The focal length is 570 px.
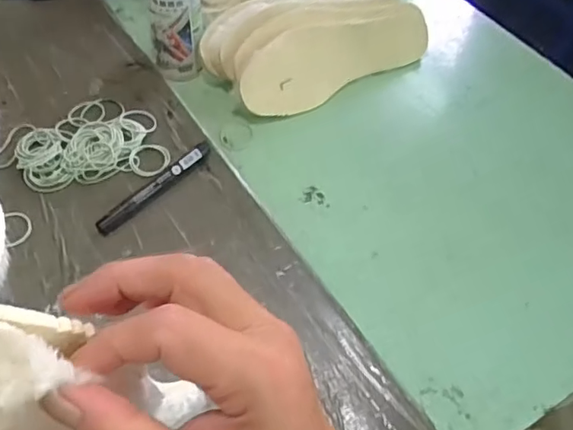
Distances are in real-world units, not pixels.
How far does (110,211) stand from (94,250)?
1.61 inches

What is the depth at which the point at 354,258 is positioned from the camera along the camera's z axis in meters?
0.60

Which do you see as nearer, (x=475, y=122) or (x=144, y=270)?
(x=144, y=270)

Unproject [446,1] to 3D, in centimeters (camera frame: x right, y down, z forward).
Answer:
(24.1, -32.3, 86.3)

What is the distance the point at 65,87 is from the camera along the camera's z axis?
0.66 m

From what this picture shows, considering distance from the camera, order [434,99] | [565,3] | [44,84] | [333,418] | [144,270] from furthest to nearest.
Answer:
[565,3], [434,99], [44,84], [333,418], [144,270]

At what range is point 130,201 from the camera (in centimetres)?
55.6

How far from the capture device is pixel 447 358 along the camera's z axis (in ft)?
1.77

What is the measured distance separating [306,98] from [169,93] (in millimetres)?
169

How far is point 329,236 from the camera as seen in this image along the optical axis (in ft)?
2.03

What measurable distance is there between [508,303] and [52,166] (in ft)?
1.60

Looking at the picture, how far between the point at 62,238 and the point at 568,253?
521 millimetres

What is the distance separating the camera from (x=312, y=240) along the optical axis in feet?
2.03

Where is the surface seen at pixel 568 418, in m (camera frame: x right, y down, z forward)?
(0.512, 0.370, 1.069)

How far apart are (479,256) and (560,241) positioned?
0.340 feet

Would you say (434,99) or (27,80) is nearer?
(27,80)

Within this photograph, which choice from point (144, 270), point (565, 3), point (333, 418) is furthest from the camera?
point (565, 3)

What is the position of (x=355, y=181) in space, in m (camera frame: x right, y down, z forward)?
(0.079, -0.039, 0.654)

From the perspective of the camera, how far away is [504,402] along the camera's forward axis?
0.52 m

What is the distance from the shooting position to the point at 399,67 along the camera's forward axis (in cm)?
77.2

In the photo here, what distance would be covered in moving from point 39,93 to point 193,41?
0.650 ft

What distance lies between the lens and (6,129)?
62.9 cm

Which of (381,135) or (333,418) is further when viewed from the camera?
(381,135)
